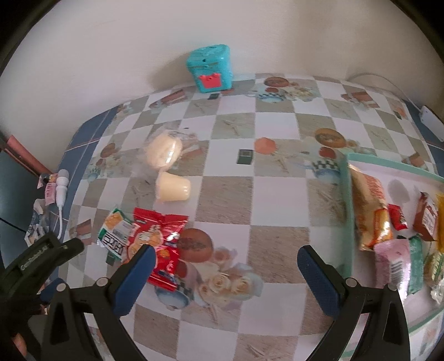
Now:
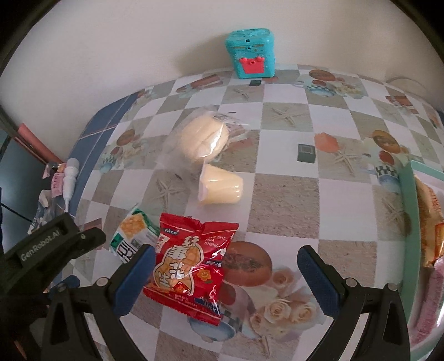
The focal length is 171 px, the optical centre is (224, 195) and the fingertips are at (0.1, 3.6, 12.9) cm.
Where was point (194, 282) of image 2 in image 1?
[157, 259]
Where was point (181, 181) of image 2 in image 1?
[149, 185]
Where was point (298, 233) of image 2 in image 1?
[233, 221]
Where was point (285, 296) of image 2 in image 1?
[224, 270]
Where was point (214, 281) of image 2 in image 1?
[172, 258]
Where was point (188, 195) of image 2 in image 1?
[154, 196]
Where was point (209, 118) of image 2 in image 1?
[166, 136]
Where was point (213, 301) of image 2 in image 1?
[171, 273]
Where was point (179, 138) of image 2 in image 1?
[146, 153]
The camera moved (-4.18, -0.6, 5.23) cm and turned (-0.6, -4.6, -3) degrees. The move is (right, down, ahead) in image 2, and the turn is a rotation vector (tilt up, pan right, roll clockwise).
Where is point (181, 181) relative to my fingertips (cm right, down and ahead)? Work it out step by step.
In image 1: (149, 185)
Lens distortion: too large to triangulate
Estimated depth ≈ 19.5 cm
Right of the camera ≈ -5.1 cm
Down from the camera ≈ -1.7 cm
Offset = (right, down, depth) - fingertips = (-5.1, -1.7, 19.5) - (0.1, 3.6, 12.9) = (-5.2, -5.3, 6.6) cm
Between the fingers? no
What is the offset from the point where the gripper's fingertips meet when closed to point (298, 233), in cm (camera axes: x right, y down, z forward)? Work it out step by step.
In image 1: (233, 221)
Lens distortion: too large to triangulate
Estimated depth ≈ 14.0 cm
Right of the camera ≈ 6.5 cm
Down from the camera ≈ 3.4 cm
Offset = (right, down, depth) - fingertips = (6.5, 3.4, 14.0) - (0.1, 3.6, 12.9) = (6.4, -0.2, 1.1) cm
Between the fingers? no
